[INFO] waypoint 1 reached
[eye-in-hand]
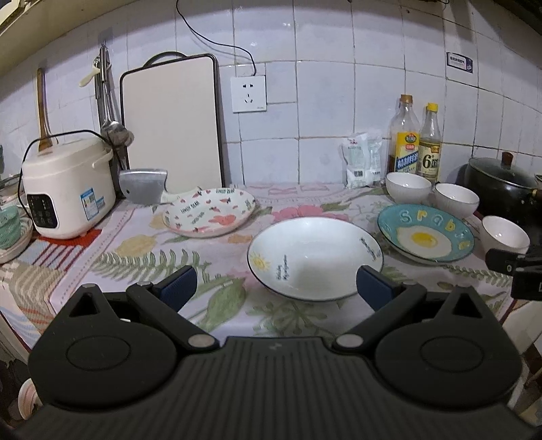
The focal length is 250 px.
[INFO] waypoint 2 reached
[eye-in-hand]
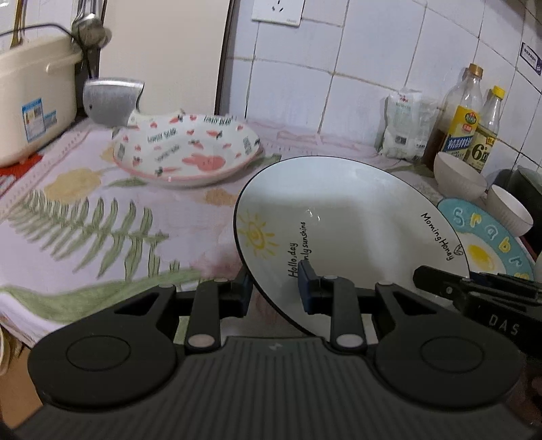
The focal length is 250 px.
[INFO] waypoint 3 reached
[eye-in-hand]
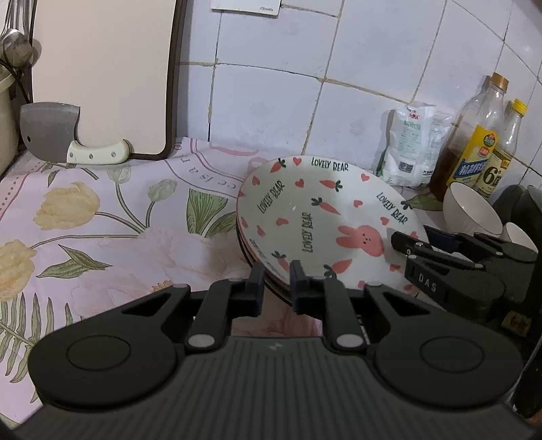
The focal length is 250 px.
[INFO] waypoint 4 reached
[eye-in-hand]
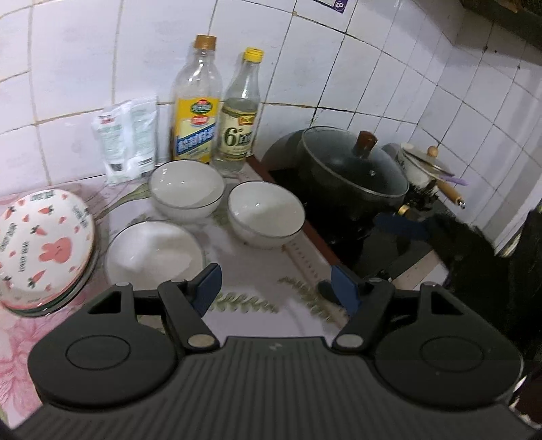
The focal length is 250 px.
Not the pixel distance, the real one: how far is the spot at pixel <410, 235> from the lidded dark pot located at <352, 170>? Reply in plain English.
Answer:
The distance is about 24.6 cm.
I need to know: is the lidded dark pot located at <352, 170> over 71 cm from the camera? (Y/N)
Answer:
N
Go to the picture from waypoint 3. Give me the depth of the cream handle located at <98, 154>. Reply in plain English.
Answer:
Maybe 28.5 cm.
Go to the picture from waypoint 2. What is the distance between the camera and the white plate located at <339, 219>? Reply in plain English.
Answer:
Its depth is about 22.9 cm.
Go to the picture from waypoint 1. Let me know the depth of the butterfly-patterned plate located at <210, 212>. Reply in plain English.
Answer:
It's about 55.4 cm away.
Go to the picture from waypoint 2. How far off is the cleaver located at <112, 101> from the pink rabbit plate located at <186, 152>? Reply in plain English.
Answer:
Roughly 23.3 cm.
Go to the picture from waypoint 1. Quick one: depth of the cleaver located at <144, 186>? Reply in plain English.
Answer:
The cleaver located at <144, 186> sits about 61.5 cm away.
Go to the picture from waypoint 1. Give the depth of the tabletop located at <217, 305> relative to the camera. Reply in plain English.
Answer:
It's roughly 32.0 cm from the lens.
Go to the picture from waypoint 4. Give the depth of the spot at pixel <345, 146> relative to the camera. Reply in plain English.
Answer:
I'd estimate 49.2 cm.
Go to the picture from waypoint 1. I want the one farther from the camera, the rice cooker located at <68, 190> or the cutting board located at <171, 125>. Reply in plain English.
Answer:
The cutting board, by depth.
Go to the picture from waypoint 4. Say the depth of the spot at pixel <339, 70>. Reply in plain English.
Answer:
Its depth is about 52.7 cm.
